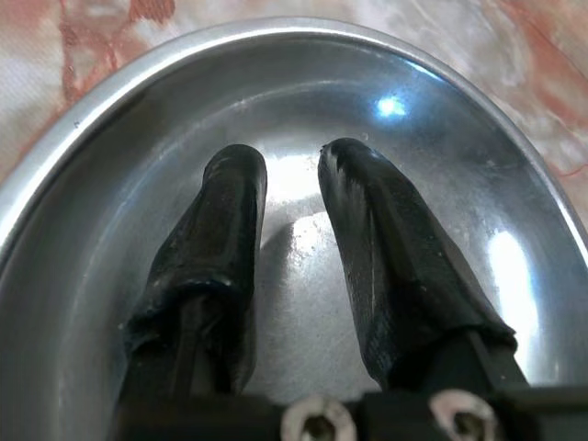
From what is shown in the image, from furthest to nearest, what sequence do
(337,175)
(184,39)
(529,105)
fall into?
(529,105), (184,39), (337,175)

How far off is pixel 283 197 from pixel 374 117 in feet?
0.167

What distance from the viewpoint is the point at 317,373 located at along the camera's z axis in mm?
106

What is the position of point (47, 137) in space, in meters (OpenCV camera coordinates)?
(-0.059, -0.019, 0.091)

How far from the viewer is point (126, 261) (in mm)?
99

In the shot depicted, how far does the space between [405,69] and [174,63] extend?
0.091 metres

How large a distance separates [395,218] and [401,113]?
0.100 meters

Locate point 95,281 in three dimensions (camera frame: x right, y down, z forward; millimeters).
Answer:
(-49, 16, 94)

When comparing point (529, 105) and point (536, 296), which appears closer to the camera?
point (536, 296)

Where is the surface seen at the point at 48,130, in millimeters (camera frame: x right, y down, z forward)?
(-60, -21, 93)

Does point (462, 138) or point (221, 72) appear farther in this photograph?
point (462, 138)

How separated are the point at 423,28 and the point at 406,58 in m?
0.033

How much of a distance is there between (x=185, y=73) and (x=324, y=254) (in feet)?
0.227

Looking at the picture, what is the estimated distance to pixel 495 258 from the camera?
14.7 cm

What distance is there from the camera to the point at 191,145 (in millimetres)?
116

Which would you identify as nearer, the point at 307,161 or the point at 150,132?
the point at 150,132

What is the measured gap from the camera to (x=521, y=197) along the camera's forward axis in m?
0.151

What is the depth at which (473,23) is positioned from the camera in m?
0.195

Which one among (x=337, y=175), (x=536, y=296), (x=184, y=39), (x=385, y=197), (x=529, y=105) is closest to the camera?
(x=385, y=197)

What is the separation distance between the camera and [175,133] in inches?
4.44

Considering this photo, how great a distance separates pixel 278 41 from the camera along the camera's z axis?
4.72 inches

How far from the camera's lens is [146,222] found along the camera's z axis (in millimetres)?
105

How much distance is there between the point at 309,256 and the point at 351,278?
0.037m
